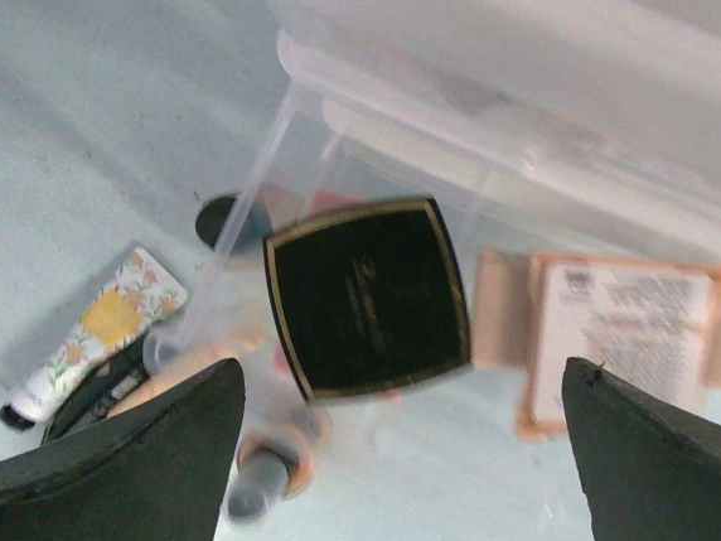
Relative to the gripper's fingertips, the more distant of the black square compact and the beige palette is the beige palette.
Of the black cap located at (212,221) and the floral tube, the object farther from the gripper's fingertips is the floral tube.
